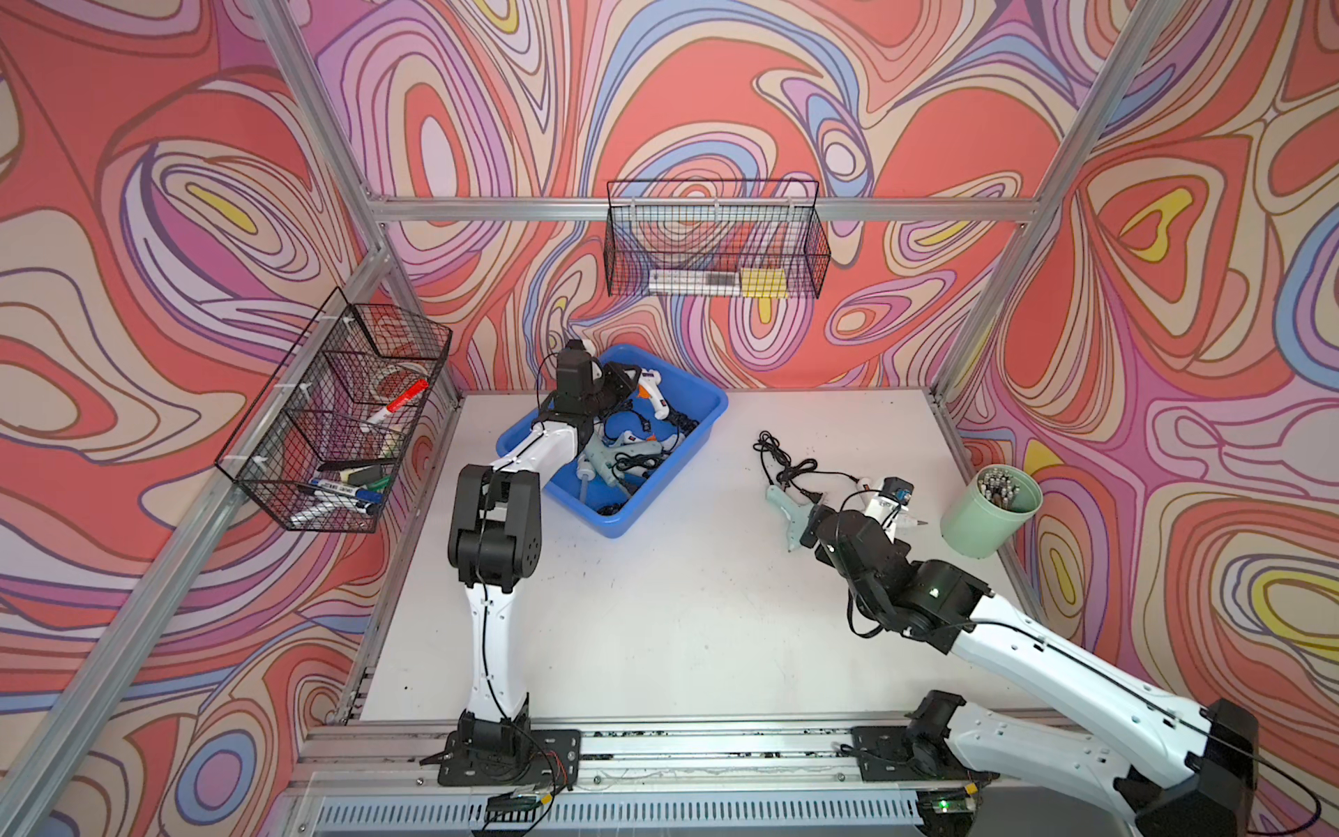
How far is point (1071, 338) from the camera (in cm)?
86.3
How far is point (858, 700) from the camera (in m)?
0.812
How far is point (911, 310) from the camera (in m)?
1.106
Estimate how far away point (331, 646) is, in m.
0.828
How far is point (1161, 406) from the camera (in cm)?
70.2
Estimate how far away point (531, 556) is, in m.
0.610
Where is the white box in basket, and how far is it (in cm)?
(706, 282), 84.9 cm
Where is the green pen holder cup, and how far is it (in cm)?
(995, 503), 84.7 cm
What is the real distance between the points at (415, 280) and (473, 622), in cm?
73.6
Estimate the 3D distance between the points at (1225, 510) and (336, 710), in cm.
129.1
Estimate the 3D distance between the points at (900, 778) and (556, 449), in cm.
67.6
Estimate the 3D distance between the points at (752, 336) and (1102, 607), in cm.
78.7
